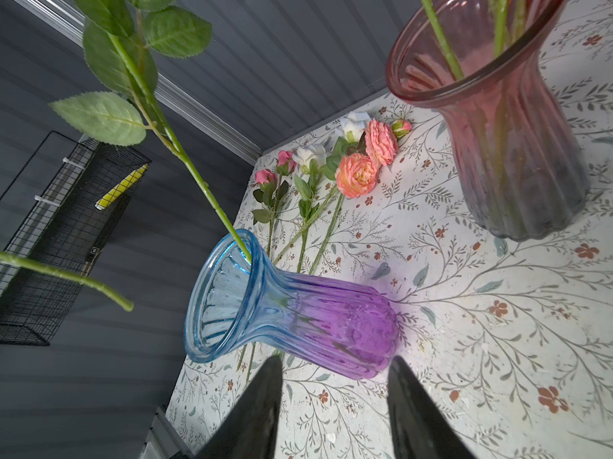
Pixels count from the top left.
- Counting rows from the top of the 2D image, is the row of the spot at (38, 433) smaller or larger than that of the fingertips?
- Larger.
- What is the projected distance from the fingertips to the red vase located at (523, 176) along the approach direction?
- Approximately 130 millimeters.
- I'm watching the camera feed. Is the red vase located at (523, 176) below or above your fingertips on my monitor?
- Above.
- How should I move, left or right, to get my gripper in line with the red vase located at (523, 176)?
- Right.
